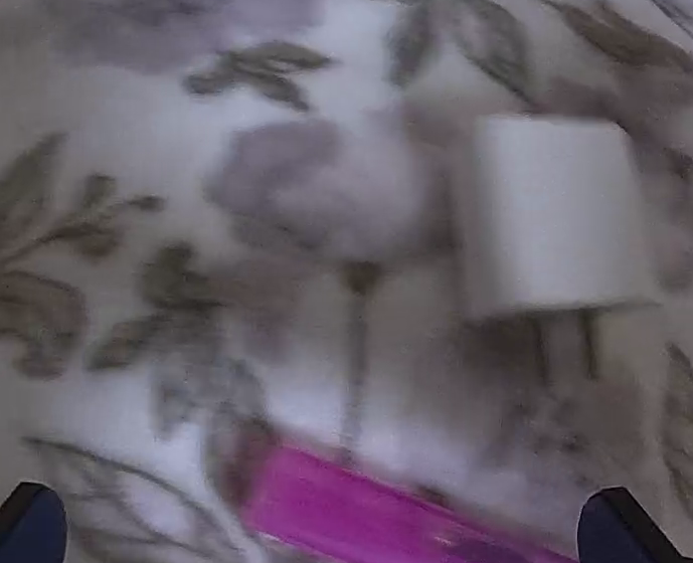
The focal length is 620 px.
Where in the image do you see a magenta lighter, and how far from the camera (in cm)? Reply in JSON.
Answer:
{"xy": [410, 536], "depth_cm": 11.8}

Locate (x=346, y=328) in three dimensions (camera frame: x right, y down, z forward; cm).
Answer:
(0.0, 1.0, 13.8)

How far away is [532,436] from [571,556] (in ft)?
0.10

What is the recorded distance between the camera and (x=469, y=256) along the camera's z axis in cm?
12.9

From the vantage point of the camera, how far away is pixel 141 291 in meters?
0.13

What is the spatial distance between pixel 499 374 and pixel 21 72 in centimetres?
14.5

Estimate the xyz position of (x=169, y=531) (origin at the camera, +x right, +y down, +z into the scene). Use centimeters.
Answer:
(-3.8, 5.4, 12.3)

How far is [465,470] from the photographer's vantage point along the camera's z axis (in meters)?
0.13

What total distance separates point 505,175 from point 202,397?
0.08m

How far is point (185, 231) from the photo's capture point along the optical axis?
0.455ft

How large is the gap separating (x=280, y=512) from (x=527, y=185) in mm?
82

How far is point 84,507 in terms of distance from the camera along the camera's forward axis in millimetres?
121

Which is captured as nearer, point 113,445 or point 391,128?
point 113,445

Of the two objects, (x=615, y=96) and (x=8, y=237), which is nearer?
(x=8, y=237)

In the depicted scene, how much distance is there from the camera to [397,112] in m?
0.15

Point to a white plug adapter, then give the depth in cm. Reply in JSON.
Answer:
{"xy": [551, 227], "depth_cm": 11.7}

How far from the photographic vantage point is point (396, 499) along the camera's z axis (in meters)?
0.12

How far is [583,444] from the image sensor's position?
0.14 meters
